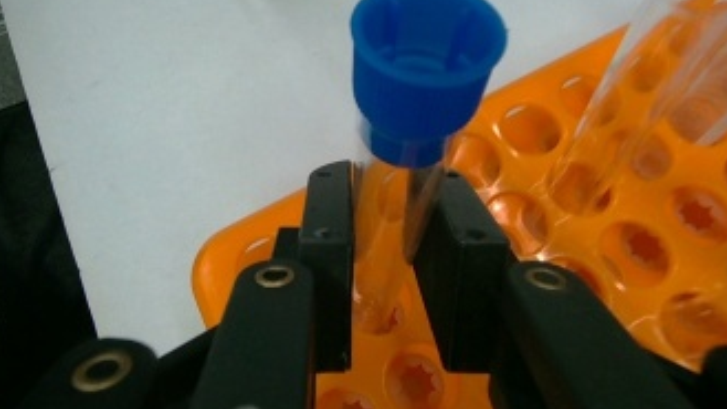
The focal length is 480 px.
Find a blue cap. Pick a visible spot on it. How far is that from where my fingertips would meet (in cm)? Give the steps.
Where the fingertips would meet: at (371, 191), depth: about 11.2 cm
Blue cap: at (429, 32), depth: about 5.7 cm
Ahead = object depth - fingertip depth = 5.7 - 11.2 = -5.5 cm
Right of the fingertips: about 0.3 cm
Down from the fingertips: about -2.2 cm
Distance = sqrt(ahead^2 + right^2 + down^2) = sqrt((-5.5)^2 + 0.3^2 + (-2.2)^2) = 5.9 cm
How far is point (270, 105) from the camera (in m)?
0.217
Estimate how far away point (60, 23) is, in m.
0.250
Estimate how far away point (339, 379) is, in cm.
12.0
